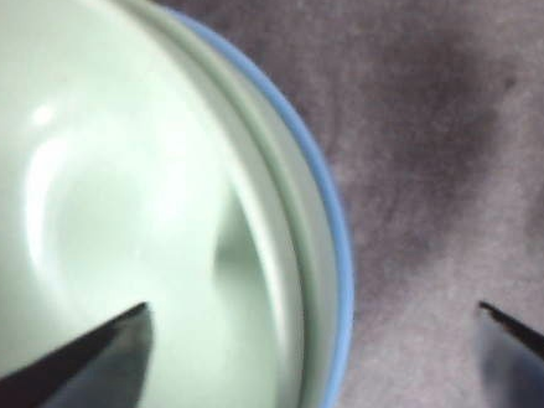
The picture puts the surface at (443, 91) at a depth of 6.4 in.
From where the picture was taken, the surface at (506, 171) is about 6.2 in away.
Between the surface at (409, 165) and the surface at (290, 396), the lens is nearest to the surface at (290, 396).
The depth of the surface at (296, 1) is 6.9 in.
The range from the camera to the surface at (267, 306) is 6.2 in.
